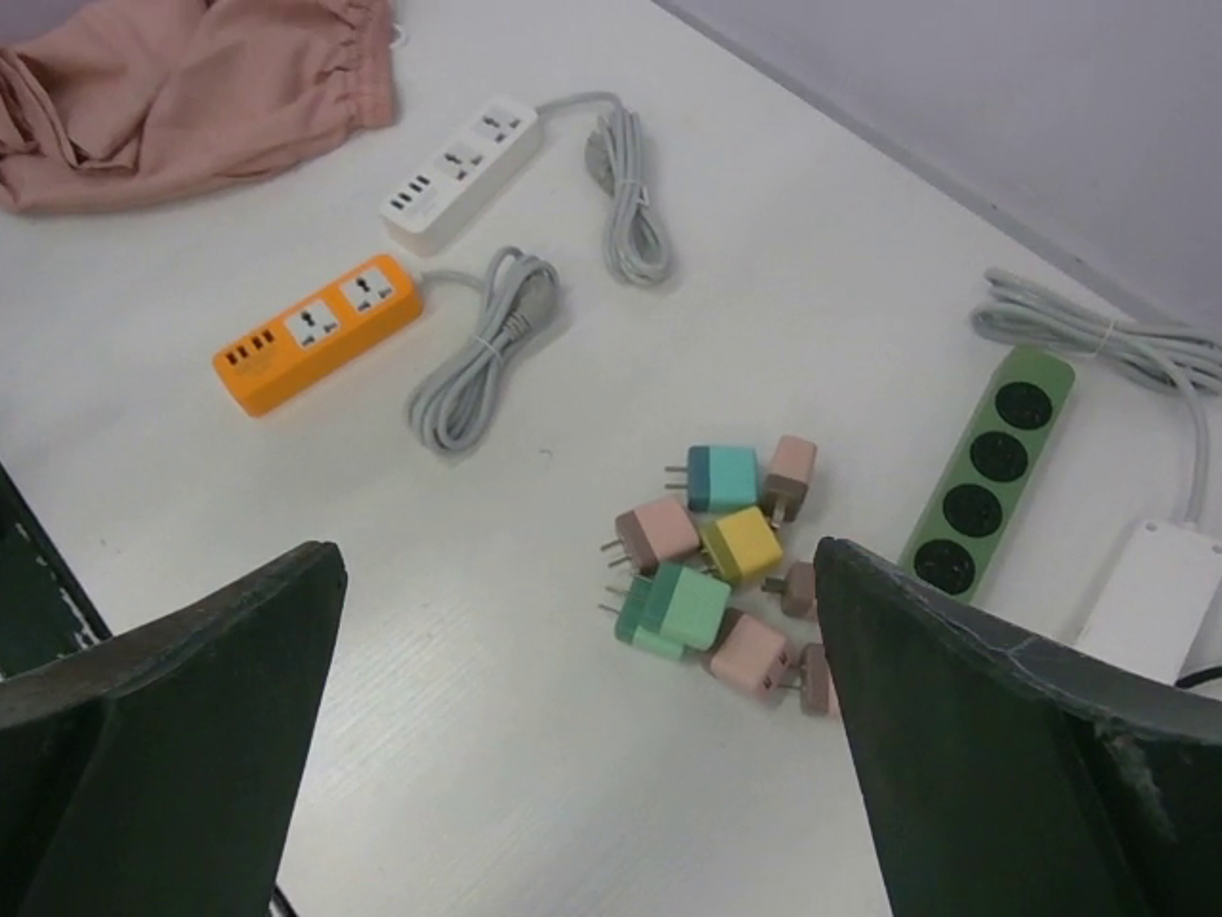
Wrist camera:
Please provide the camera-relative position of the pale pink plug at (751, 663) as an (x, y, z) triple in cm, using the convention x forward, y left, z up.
(49.0, -10.1, -12.0)

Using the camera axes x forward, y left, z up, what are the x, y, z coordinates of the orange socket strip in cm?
(62.6, 16.5, 11.7)

